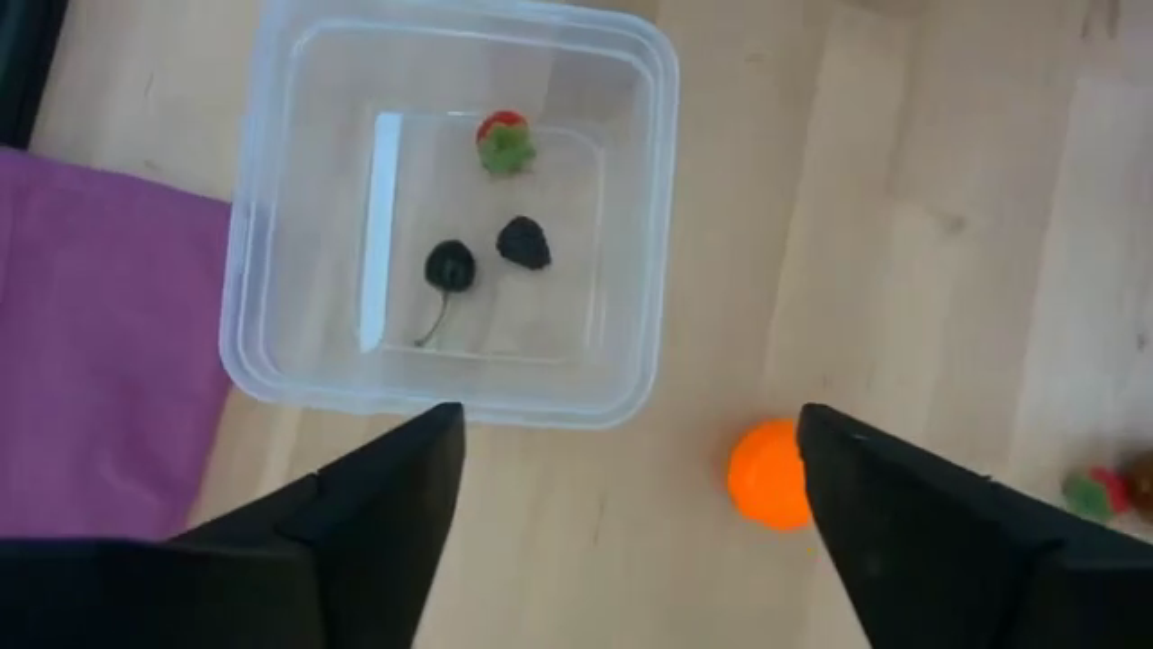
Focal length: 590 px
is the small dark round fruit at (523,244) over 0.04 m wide No
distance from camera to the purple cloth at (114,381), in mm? ~271 mm
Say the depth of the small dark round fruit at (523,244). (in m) ~0.278 m
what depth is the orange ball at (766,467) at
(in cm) ~27.5 cm
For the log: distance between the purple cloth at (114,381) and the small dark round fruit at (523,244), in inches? ~8.0 in
